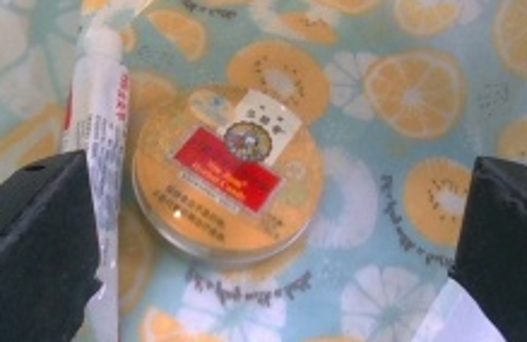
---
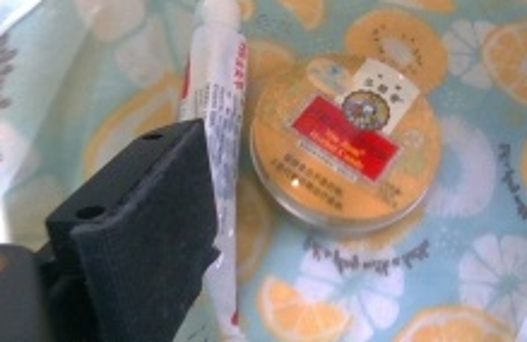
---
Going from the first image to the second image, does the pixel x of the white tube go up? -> Yes.
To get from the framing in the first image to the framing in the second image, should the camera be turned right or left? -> Left.
